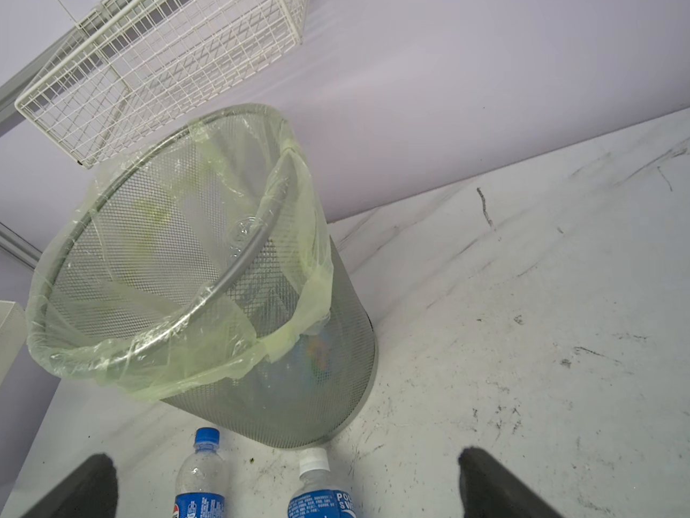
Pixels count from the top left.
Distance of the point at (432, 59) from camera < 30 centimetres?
no
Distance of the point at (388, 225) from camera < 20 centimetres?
no
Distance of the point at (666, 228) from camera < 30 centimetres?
no
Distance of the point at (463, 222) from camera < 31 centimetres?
no
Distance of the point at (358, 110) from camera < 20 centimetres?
no
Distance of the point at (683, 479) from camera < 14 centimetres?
no
